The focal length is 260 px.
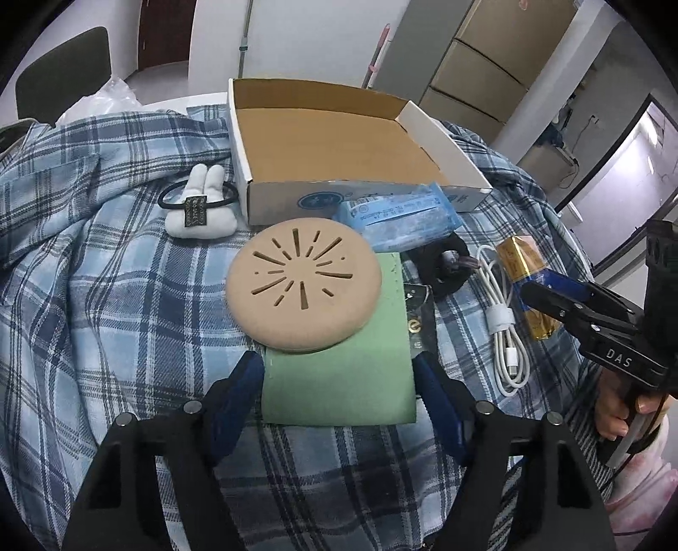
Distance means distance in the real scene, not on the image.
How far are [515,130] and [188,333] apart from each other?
1.733 meters

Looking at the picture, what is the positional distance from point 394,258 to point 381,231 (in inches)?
0.80

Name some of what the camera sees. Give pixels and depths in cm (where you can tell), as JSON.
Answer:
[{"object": "green pouch", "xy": [339, 373], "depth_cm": 11.3}, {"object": "plaid-covered worktop", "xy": [106, 276]}]

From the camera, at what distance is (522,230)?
0.908ft

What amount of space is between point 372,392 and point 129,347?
0.382ft

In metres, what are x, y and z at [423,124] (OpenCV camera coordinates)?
(0.111, -0.210, 0.279)

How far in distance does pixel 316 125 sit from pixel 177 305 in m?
0.230

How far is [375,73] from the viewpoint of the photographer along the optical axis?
105.0 centimetres

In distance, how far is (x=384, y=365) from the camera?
0.113m

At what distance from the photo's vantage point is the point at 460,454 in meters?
0.063

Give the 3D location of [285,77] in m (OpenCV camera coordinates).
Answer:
(-0.257, -1.009, 0.944)

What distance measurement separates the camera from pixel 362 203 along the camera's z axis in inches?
6.26

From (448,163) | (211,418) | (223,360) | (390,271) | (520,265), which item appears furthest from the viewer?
(448,163)

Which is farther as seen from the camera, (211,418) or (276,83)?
(276,83)

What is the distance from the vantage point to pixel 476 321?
182mm

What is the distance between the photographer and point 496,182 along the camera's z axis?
32.0 centimetres

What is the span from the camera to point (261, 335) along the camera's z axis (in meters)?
0.111
